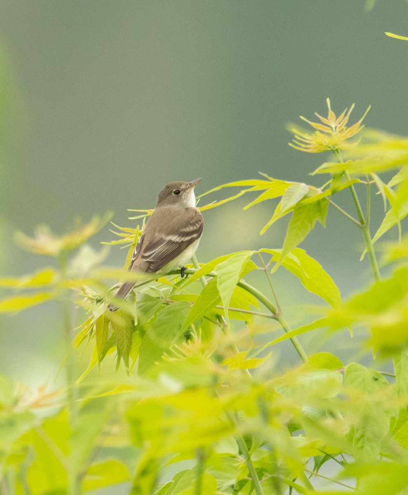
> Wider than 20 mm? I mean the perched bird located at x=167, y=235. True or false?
True
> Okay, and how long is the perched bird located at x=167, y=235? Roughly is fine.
About 135 mm
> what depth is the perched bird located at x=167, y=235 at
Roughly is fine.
About 813 mm
